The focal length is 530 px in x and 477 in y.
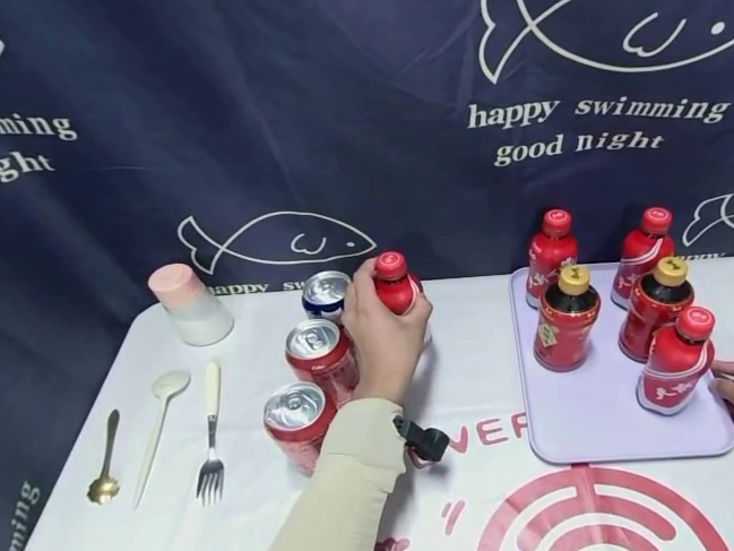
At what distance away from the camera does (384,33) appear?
446 millimetres

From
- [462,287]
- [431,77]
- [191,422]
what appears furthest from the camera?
[462,287]

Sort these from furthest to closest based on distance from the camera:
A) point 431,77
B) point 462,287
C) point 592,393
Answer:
1. point 462,287
2. point 592,393
3. point 431,77

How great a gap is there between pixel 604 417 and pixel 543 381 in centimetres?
8.1

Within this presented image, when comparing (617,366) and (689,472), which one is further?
(617,366)

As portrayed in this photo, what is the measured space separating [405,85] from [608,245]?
34.7 centimetres

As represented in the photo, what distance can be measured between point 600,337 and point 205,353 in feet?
1.594

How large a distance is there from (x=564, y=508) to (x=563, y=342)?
18.0 centimetres

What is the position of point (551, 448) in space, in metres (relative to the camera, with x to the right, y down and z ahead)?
(0.189, 0.200, 0.524)

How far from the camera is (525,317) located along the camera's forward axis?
0.649m

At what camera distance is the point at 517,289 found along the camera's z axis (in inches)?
26.78

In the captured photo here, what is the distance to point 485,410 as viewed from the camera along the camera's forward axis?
1.879ft

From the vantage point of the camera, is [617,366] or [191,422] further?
[191,422]

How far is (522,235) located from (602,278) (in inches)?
5.72

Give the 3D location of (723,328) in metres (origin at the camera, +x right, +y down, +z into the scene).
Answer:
(0.447, 0.075, 0.600)

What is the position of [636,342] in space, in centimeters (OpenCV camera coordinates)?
(29.7, 8.3, 54.5)

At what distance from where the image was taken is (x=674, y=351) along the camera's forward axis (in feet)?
1.491

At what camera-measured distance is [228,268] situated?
0.741m

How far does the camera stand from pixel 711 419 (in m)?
0.500

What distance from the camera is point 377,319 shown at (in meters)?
0.510

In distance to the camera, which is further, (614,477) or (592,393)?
(592,393)

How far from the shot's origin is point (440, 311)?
69.6 centimetres

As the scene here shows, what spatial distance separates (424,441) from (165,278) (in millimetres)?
363
